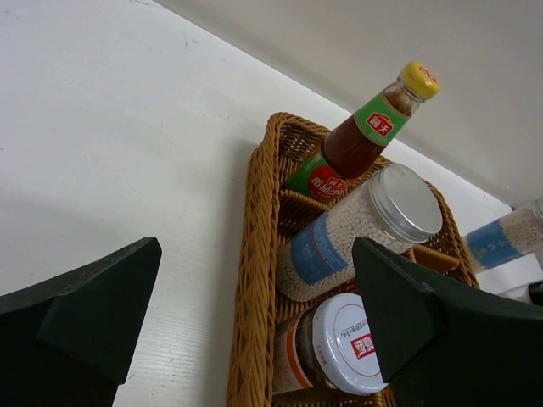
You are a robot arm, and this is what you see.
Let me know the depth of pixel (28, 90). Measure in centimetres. 30.0 cm
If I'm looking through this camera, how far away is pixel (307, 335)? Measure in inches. 8.2 in
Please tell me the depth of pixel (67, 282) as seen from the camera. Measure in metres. 0.092 m
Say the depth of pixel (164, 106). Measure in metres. 0.375 m
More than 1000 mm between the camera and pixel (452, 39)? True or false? false
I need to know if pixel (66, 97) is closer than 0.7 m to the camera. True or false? true
